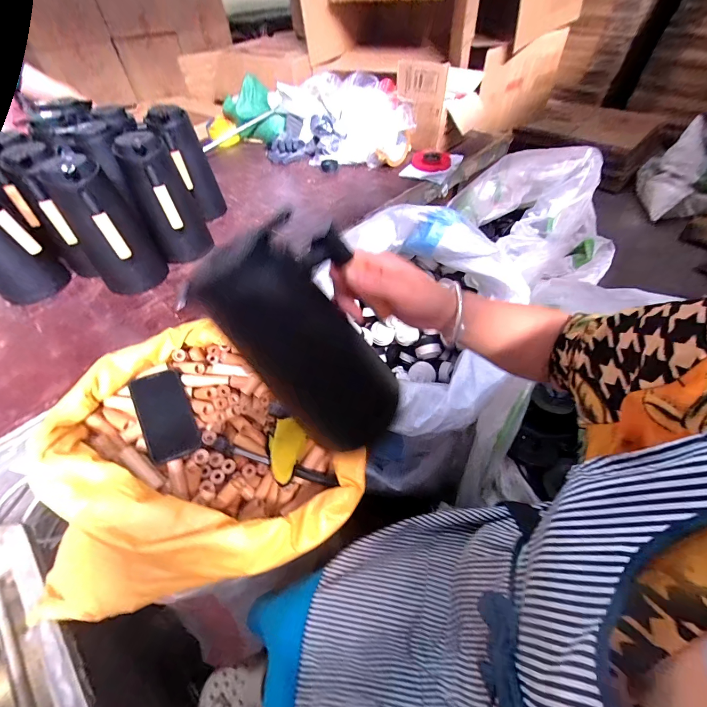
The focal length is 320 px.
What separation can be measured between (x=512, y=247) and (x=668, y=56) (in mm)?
1182

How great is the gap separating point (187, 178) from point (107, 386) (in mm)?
531

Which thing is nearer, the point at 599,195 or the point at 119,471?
the point at 119,471

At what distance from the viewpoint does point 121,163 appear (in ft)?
2.13

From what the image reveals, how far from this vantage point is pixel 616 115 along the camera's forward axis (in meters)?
1.57

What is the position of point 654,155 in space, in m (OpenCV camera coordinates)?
(1.603, -1.052, 1.731)

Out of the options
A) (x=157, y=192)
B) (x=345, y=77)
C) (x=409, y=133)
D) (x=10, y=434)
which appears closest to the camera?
(x=10, y=434)

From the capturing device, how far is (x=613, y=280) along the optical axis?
1.62m

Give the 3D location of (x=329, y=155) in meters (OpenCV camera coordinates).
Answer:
(-0.081, -0.675, 1.107)

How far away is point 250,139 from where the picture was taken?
4.173 ft

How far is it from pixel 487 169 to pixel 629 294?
597 mm

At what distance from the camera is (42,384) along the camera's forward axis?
577 millimetres

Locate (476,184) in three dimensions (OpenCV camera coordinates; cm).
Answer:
(40.4, -55.5, 106.4)

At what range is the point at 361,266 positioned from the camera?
1.029 feet

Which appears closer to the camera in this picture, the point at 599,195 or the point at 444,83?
the point at 444,83

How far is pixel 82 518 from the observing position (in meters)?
0.38

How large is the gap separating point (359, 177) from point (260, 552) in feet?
3.40

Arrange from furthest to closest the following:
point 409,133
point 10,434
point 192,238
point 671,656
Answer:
1. point 409,133
2. point 192,238
3. point 10,434
4. point 671,656

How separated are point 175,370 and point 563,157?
1240mm

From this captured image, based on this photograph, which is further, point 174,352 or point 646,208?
point 646,208

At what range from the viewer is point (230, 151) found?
1.20 meters

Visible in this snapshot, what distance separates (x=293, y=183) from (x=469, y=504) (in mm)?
1076

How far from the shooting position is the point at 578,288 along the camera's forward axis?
0.68 meters
